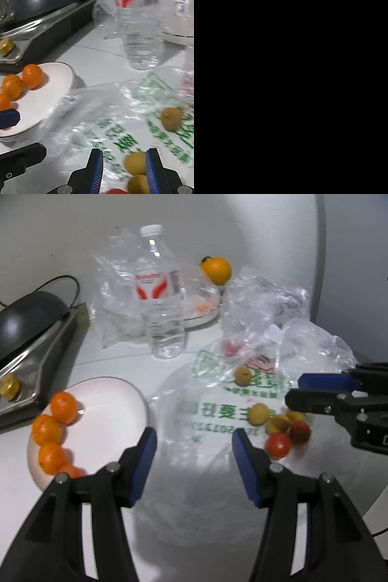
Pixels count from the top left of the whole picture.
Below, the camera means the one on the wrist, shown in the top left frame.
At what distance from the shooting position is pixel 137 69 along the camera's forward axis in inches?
12.58

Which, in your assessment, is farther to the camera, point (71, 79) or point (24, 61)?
point (24, 61)

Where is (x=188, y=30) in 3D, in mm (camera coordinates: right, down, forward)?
(158, -120, 299)

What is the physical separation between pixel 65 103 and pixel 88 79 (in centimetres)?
12.2

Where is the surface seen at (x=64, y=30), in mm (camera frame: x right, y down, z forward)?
(-87, -170, 472)

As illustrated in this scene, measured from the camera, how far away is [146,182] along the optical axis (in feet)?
0.495

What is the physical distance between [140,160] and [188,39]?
0.242 metres

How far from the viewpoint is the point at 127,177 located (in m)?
0.182

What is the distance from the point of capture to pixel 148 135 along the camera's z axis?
0.700 feet

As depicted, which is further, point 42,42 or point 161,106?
point 42,42

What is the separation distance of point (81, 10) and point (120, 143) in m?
0.393

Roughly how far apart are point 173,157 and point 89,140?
10.2 centimetres

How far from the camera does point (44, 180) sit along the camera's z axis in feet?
0.664

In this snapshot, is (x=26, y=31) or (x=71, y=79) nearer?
(x=71, y=79)

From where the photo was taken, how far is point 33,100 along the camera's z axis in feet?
1.052

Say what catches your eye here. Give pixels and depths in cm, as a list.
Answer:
- yellow fruits (134,171): 16.9 cm

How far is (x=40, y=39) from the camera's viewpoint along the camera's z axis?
0.394 metres

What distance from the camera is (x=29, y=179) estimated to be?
0.208 meters
